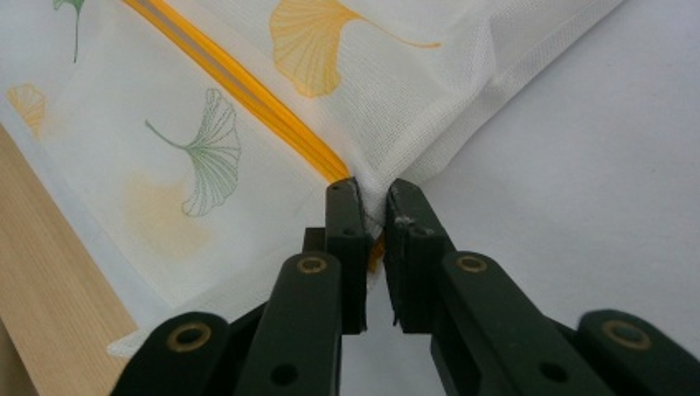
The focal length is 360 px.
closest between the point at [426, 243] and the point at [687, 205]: The point at [426, 243]
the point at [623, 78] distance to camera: 12.7 cm
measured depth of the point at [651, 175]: 11.8 cm
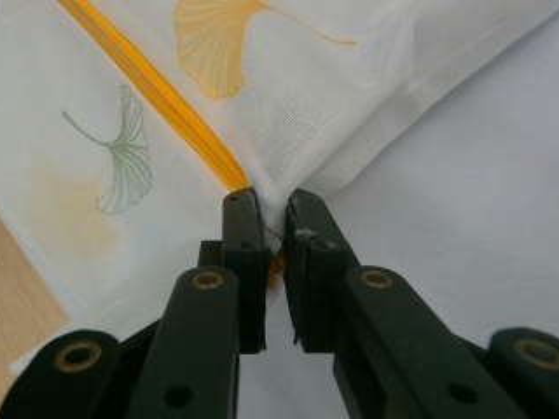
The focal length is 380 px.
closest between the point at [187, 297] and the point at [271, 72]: The point at [187, 297]
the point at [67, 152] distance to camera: 17.5 cm
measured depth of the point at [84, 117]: 17.7 cm
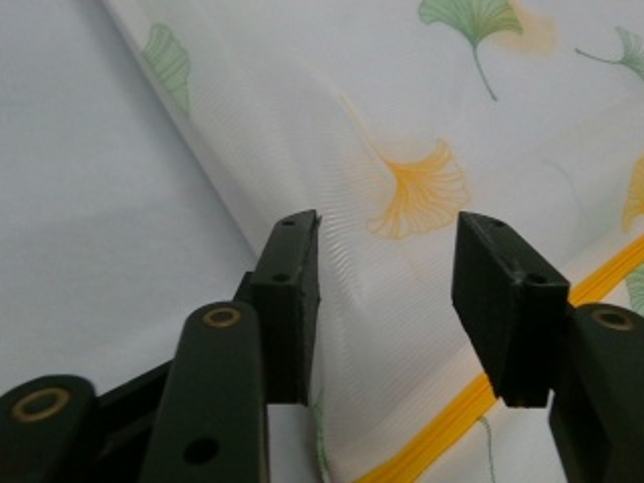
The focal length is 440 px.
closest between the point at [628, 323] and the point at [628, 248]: The point at [628, 323]
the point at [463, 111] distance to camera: 19.2 cm
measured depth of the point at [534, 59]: 21.3 cm
